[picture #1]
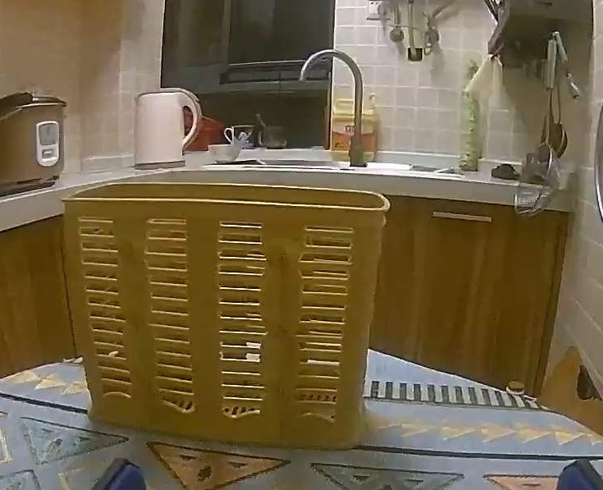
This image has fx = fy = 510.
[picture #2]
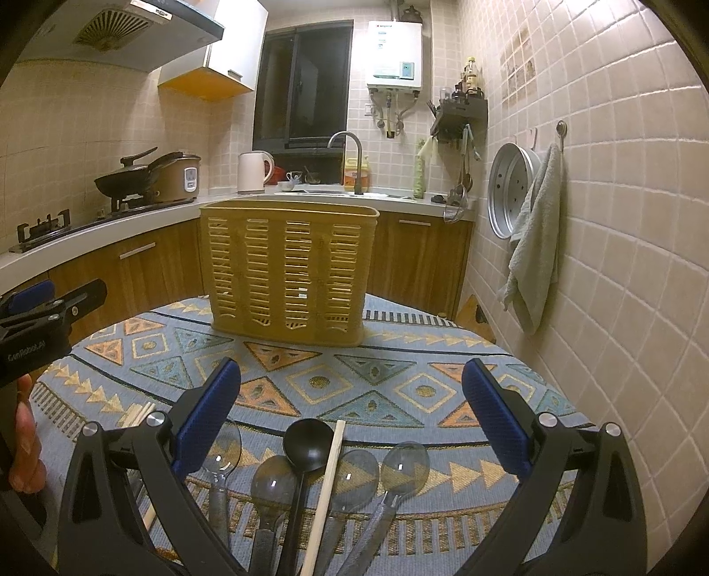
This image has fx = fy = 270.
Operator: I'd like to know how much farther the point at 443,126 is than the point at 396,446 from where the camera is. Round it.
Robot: 89 centimetres
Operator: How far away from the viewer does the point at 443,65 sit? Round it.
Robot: 118 centimetres
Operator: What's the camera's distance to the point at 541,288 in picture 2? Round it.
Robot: 47 centimetres
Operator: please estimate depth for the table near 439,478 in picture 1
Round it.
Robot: 26 centimetres
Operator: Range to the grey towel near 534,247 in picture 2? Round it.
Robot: 46 centimetres
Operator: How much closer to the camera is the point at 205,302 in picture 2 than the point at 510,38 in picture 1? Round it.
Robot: 83 centimetres
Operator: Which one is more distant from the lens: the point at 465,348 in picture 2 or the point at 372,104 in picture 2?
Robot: the point at 372,104 in picture 2
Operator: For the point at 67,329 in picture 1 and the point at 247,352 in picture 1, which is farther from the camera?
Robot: the point at 67,329 in picture 1
